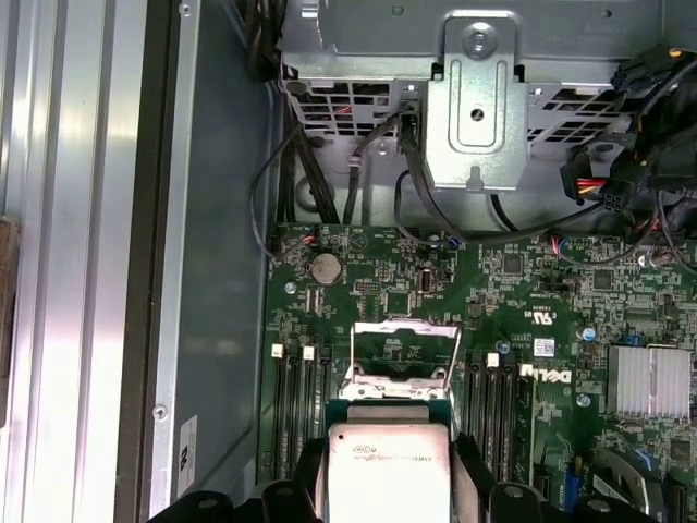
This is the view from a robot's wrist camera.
(1) What is the depth value of the cpu cover at pixel <394, 384>? I need it in mm.
Solution: ~274 millimetres
(2) Please report how much more distance separates the camera from the spot at <463, 333> than from the spot at <194, 317>. I need it in mm.
Solution: ~100 millimetres
(3) Please determine how far apart the spot at <674, 101> and the cpu cover at pixel <394, 384> are. I need it in mm.
Solution: ~212 millimetres
(4) Is the spot at <136, 71> further away from the camera than the spot at <511, 120>?
Solution: yes
